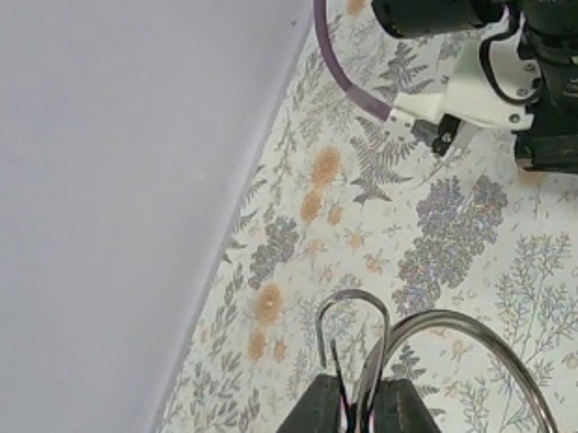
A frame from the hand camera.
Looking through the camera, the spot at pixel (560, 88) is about 357mm away.
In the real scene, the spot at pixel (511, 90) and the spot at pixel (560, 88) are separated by 46mm, point to point.
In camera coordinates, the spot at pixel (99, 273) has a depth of 778mm.
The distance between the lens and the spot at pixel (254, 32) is 811mm.
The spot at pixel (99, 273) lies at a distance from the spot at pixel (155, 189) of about 105mm.
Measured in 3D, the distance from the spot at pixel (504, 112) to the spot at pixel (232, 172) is 465mm.
